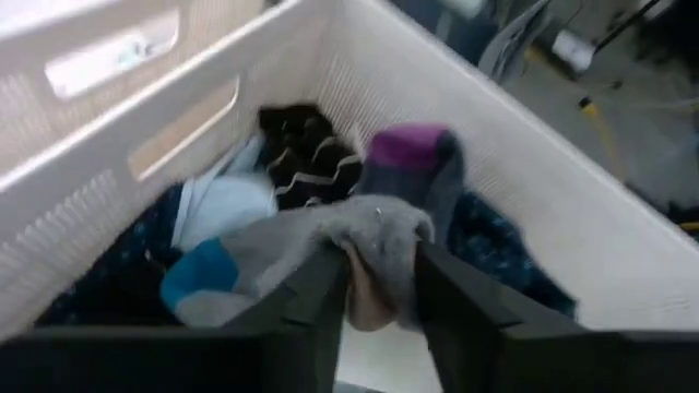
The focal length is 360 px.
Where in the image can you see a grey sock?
(309, 230)

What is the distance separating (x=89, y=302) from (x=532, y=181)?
0.30 meters

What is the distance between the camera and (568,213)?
279 mm

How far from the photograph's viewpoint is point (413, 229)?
0.10m

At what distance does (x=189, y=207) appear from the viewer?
0.708 feet

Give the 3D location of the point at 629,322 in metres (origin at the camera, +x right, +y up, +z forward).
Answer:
(0.234, -0.105, 0.296)

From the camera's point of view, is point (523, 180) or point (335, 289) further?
point (523, 180)

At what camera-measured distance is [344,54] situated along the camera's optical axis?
28.4 cm

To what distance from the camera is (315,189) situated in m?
0.24

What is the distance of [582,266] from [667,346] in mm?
318

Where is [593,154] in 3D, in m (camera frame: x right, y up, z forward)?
(1.406, 0.253, 2.043)

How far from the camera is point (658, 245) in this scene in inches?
10.41

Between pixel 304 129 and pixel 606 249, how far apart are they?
0.26m

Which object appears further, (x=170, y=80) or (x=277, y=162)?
(x=277, y=162)

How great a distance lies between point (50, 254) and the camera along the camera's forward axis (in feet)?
0.51

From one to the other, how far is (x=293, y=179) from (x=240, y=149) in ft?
0.16

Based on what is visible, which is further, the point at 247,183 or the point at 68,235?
the point at 247,183

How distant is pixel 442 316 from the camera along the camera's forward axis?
0.08 m
